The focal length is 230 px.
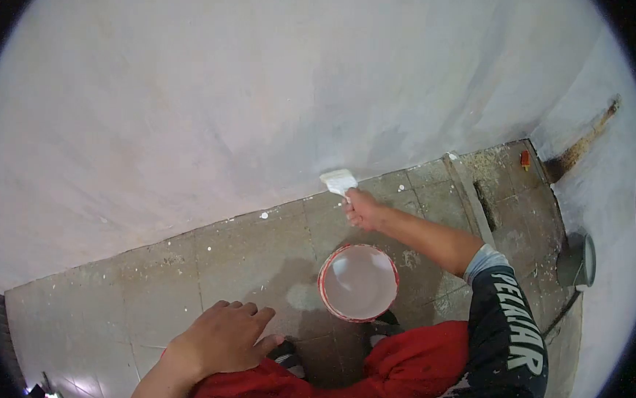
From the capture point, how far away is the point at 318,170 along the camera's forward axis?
23.82 inches

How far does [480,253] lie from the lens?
0.284 metres

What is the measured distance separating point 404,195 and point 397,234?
39.7 cm

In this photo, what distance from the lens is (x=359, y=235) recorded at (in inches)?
27.70

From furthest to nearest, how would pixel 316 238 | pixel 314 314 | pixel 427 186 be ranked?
pixel 427 186, pixel 316 238, pixel 314 314

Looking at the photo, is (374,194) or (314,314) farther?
(374,194)

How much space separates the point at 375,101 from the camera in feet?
1.359

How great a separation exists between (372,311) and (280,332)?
27.6 cm

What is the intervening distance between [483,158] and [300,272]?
3.222ft

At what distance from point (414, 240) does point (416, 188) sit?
0.450 metres

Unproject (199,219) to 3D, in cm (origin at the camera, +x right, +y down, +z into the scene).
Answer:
(-37.2, 6.4, 63.3)

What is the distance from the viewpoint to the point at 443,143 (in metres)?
0.698

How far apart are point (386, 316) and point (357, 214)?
340mm

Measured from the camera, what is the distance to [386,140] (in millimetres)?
570

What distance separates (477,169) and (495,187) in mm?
137

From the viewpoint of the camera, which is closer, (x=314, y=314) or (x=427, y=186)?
(x=314, y=314)

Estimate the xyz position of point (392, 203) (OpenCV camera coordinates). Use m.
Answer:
(0.254, 0.015, 0.741)

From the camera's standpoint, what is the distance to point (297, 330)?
56.4 cm

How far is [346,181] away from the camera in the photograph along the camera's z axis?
22.50 inches

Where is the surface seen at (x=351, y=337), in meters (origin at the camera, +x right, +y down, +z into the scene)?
(0.099, 0.394, 0.550)

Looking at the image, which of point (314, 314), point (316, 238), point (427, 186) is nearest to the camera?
point (314, 314)

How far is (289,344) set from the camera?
0.544m
